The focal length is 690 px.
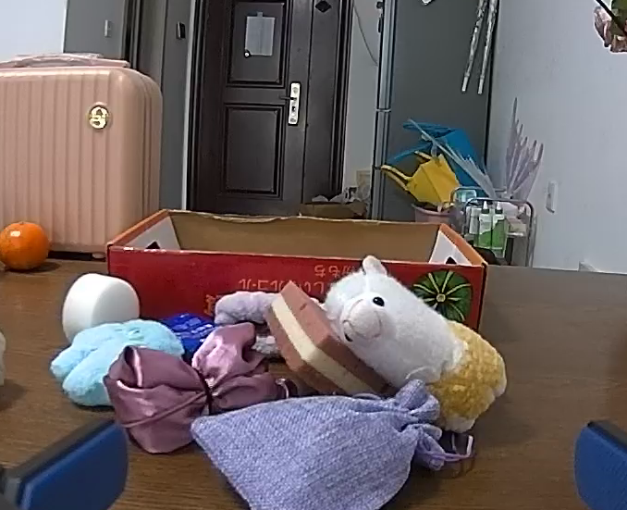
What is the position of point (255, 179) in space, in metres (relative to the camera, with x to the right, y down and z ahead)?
(-0.441, -0.575, 5.218)

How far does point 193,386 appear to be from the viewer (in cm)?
39.2

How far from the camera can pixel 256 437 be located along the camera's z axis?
0.330 meters

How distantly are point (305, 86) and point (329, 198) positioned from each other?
0.864 metres

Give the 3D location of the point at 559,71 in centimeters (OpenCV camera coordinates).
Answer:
(80.2, -60.4, 210.3)

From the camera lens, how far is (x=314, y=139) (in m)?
5.140

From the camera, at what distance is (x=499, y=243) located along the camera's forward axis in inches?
88.77

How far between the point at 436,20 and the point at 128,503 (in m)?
3.242

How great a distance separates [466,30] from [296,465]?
3.236m

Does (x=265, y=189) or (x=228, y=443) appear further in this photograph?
(x=265, y=189)

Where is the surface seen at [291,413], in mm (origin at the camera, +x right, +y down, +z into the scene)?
(-11, 79, 340)

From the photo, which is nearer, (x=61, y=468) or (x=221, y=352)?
(x=61, y=468)

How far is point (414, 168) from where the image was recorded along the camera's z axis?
3.168 metres

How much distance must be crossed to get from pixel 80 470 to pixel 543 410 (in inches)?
15.98

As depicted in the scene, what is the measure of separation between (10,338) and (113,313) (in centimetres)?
11.5

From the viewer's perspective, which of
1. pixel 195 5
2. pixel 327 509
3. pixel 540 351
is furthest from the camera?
pixel 195 5

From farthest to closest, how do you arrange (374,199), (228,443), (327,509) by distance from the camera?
(374,199), (228,443), (327,509)

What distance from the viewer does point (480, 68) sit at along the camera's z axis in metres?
3.256

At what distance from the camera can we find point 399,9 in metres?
3.225

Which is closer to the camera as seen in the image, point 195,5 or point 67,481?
point 67,481

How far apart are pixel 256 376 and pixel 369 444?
11.0 cm

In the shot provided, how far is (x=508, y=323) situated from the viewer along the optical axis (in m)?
0.663

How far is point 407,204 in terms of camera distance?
3330 mm
